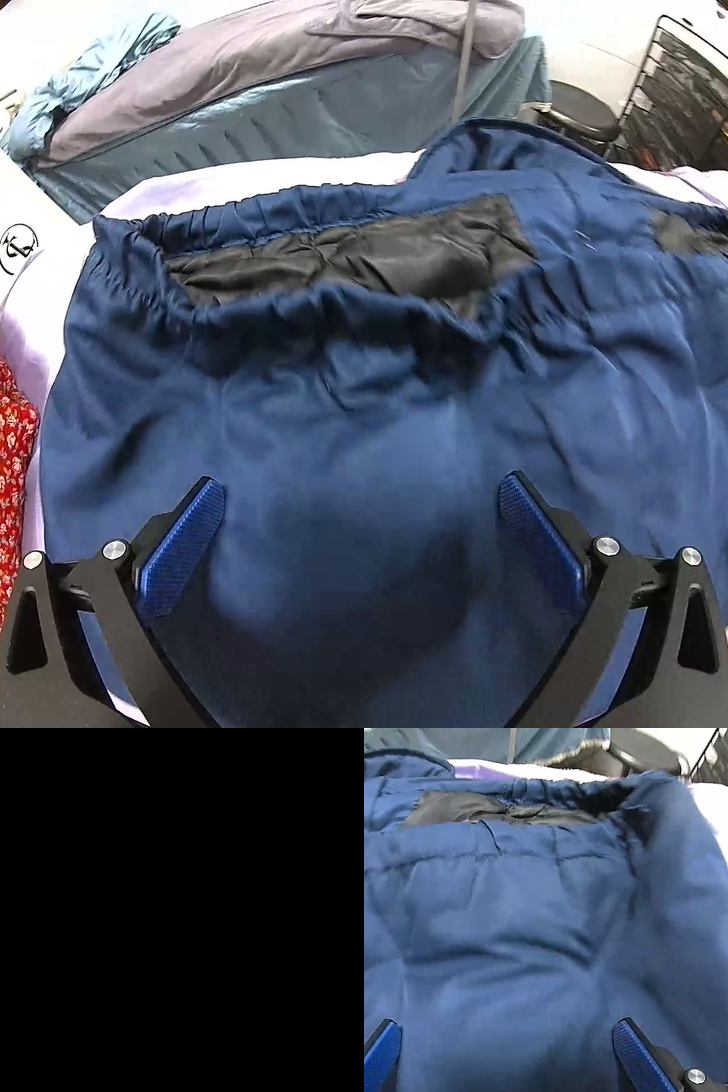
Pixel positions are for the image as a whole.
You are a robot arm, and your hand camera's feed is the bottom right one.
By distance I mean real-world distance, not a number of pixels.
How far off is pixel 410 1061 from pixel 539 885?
10.2 cm

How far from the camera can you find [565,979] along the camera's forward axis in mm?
119

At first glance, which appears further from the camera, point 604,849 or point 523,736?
point 523,736

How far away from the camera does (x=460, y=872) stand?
0.123 metres

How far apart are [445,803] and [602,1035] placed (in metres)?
0.156

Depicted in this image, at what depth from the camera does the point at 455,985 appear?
0.107 m

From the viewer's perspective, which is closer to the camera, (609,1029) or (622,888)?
(609,1029)

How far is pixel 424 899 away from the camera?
0.381 feet

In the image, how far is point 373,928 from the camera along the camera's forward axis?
111 mm

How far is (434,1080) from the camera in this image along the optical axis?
0.279ft

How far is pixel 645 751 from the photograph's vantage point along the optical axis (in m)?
0.769

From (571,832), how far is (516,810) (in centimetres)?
3.7

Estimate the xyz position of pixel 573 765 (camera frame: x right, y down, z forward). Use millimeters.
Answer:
(107, -479, 783)

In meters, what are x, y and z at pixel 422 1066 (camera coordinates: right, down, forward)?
(-0.050, 0.065, 0.087)

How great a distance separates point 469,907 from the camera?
11.9 cm

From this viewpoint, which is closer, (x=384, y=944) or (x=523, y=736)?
(x=384, y=944)

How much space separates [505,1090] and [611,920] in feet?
0.311
